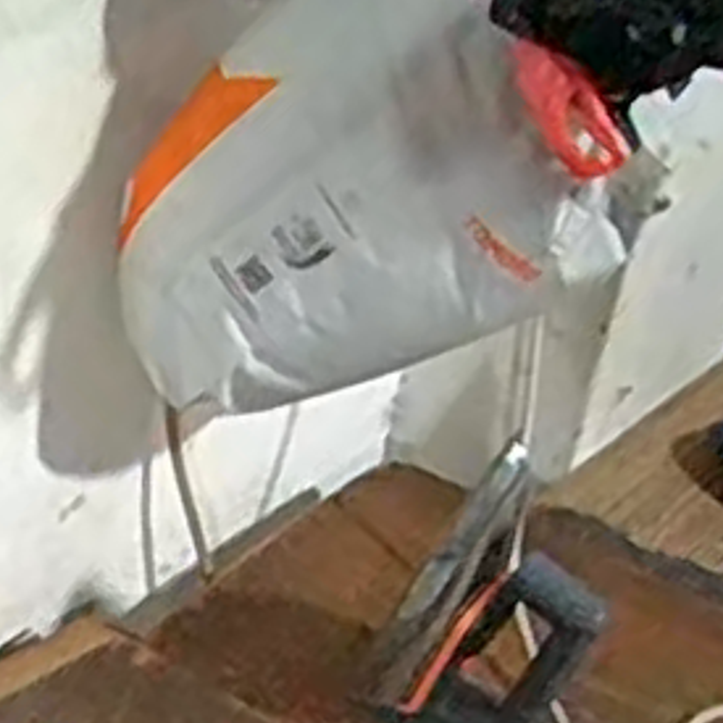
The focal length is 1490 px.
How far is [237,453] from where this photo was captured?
1.14 metres

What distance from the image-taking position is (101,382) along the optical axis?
1.01 m

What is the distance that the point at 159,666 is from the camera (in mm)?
981

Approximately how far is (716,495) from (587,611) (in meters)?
0.47

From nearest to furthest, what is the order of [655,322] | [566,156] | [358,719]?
[566,156] → [358,719] → [655,322]

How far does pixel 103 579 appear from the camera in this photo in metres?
1.07

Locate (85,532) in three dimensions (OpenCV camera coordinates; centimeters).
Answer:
(-19.3, 12.0, 103.3)

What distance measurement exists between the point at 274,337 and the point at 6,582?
0.29 metres

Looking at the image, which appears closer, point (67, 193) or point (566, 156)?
point (566, 156)

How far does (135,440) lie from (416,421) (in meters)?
0.34

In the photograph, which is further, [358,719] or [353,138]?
[358,719]

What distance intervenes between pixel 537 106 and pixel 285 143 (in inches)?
6.30

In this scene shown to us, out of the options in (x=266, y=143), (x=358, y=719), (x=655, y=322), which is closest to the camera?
(x=266, y=143)

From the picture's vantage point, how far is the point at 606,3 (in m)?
0.72

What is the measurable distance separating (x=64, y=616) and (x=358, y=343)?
350 millimetres

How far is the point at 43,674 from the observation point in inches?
37.51

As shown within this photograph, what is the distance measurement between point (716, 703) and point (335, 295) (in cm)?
41.4

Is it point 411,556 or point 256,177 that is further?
point 411,556

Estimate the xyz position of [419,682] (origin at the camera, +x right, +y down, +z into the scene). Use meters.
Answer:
(0.035, 0.195, 0.918)

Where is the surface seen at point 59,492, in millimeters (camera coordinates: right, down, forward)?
(-204, 89, 992)

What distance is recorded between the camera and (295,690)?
989 mm

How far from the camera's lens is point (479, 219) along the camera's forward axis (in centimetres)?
77.1

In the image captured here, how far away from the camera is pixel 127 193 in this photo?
0.89m
